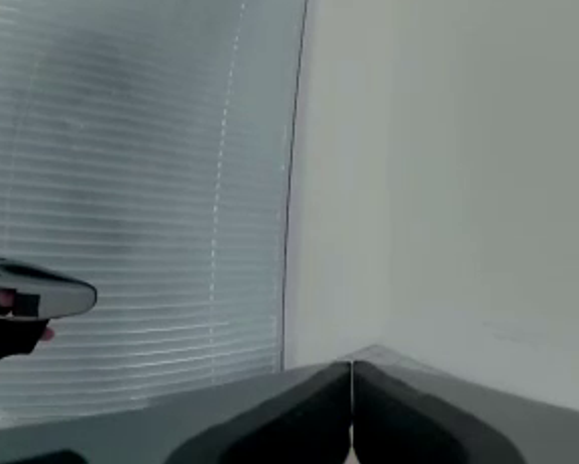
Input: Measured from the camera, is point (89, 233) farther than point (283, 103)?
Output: no
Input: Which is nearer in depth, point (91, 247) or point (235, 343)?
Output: point (91, 247)
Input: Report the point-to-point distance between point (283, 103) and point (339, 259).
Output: 39 centimetres
